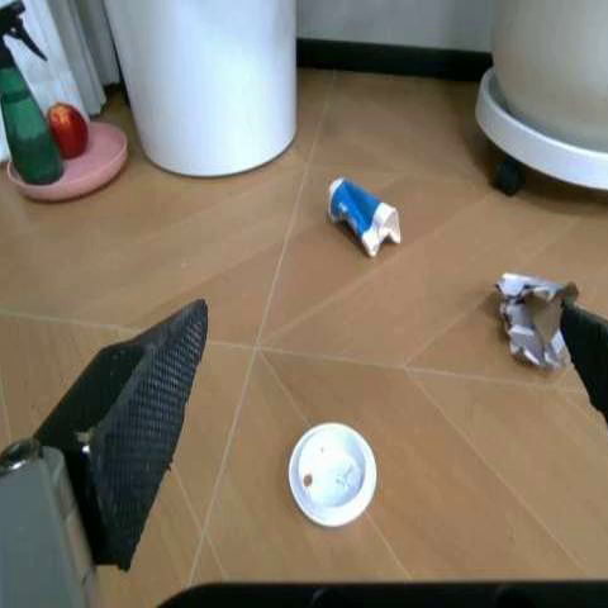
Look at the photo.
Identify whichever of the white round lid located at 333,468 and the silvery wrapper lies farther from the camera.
The silvery wrapper

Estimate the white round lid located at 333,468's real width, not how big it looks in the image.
3.8 inches

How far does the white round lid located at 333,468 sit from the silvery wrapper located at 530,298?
12.3 inches

